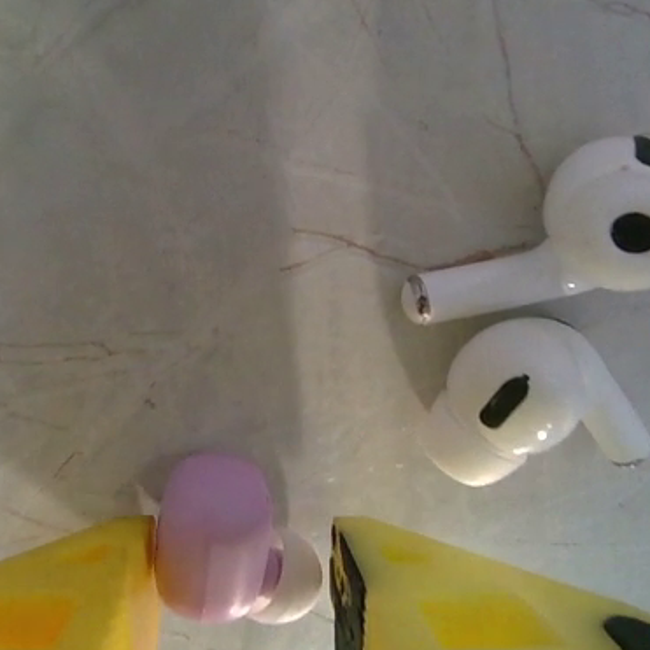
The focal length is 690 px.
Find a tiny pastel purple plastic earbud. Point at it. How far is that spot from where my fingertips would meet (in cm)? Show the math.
Where the fingertips would meet: pixel (244, 553), depth ≈ 9.3 cm
Tiny pastel purple plastic earbud: pixel (228, 566), depth ≈ 8.2 cm
Forward = object depth - fingertip depth = 8.2 - 9.3 = -1.1 cm
Right of the fingertips ≈ -0.2 cm
Down from the fingertips ≈ -0.2 cm
Total distance = √(forward² + right² + down²) = √((-1.1)² + (-0.2)² + (-0.2)²) = 1.1 cm
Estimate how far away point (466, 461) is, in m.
0.09
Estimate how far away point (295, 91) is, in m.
0.07
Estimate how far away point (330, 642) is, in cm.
10.6
